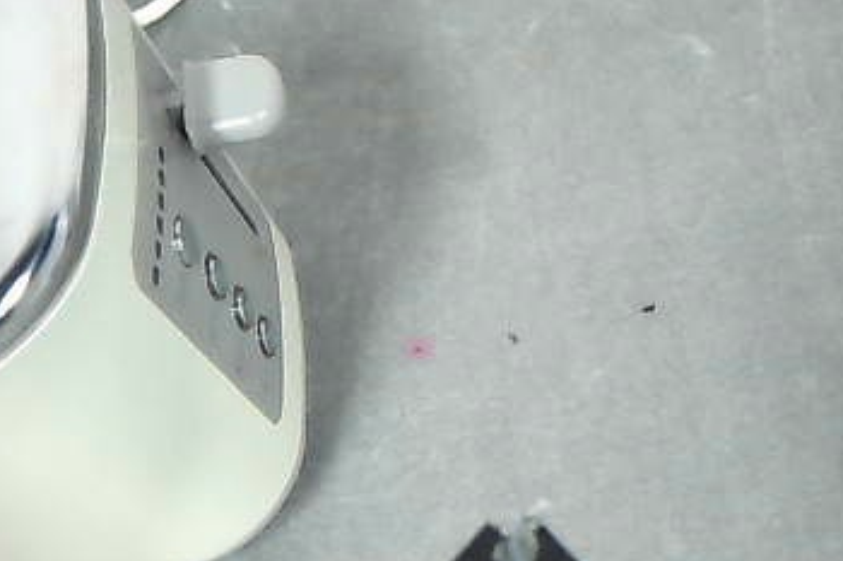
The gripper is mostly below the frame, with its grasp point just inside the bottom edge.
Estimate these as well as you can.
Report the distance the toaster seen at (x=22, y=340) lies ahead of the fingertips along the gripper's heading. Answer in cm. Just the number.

10.7

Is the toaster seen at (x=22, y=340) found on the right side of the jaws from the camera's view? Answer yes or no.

no

